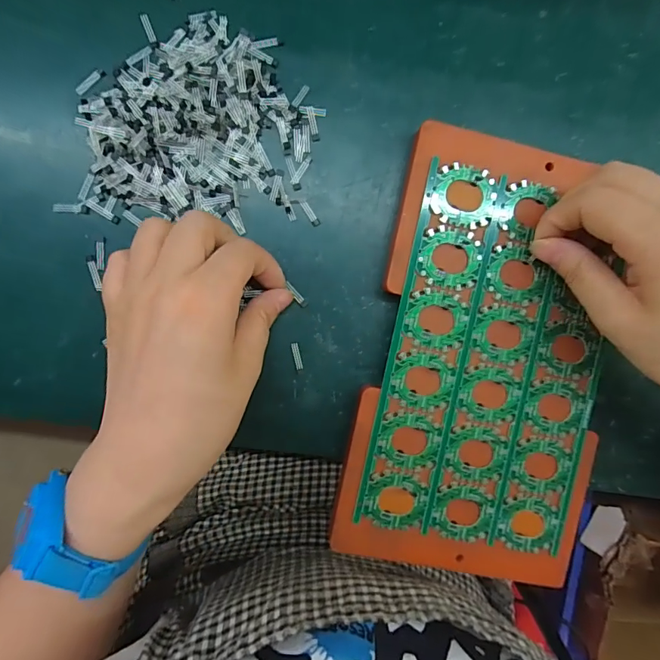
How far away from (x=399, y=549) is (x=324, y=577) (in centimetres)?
4.8

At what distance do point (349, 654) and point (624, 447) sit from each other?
0.203m

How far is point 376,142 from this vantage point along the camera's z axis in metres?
0.243

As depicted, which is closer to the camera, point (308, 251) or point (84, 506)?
point (84, 506)

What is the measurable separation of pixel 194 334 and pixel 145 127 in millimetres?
127

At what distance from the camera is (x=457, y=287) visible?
237 mm

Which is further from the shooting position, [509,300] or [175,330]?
[509,300]

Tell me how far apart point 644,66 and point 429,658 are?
33.3cm

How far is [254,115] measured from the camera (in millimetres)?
235

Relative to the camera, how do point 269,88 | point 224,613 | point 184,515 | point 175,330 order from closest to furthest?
1. point 175,330
2. point 224,613
3. point 269,88
4. point 184,515

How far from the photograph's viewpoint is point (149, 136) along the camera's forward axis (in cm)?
23.1

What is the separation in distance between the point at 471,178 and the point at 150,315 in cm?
17.6

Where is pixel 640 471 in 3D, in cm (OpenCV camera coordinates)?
(19.2, 8.7, 26.5)

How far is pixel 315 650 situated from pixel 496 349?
0.555ft

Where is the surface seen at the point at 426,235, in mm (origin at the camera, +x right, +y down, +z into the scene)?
(52, -51, 234)

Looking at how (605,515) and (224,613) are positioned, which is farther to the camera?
(605,515)

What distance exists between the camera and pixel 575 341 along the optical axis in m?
0.244

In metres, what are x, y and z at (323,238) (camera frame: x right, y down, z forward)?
(-0.004, -0.052, 0.246)

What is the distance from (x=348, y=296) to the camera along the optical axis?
0.249 metres

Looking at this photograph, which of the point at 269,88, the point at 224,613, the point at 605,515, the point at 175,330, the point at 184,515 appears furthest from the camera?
the point at 605,515

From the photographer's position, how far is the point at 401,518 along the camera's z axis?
0.242 meters

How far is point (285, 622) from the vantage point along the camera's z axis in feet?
0.614

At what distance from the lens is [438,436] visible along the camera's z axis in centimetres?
24.0
